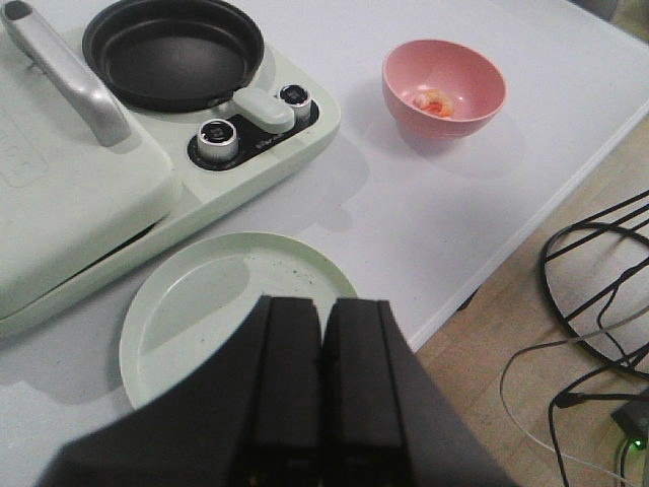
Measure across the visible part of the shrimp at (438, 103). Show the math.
True span ≈ 4.3 cm
Endpoints: (418, 95), (453, 109)
Span in the image = sqrt((453 - 418)^2 + (109 - 95)^2) = 38 px
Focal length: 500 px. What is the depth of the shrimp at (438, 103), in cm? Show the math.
Depth = focal length * true span / span in the image = 500 * 4.3 / 38 = 56.6 cm
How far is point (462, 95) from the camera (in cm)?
58.0
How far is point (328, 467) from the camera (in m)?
0.073
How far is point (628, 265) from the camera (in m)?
1.466
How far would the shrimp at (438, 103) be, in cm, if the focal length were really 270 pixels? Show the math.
Depth = focal length * true span / span in the image = 270 * 4.3 / 38 = 30.6 cm
